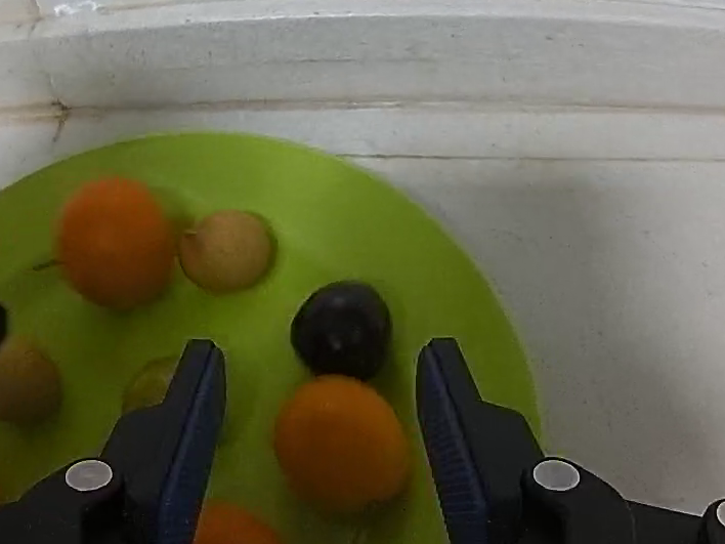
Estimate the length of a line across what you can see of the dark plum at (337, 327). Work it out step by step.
Actual span ≈ 2.7 cm
Opposite edges: (292, 321), (393, 335)
Apparent span = sqrt((393 - 292)^2 + (335 - 321)^2) = 102 px
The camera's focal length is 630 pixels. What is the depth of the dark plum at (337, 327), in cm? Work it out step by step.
Distance = focal length * actual span / apparent span = 630 * 2.7 / 102 = 16.7 cm
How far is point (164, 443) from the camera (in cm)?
8.6
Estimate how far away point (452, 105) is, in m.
0.247
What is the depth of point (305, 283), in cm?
19.1
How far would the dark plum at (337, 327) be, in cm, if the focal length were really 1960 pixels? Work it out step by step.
Distance = focal length * actual span / apparent span = 1960 * 2.7 / 102 = 51.9 cm
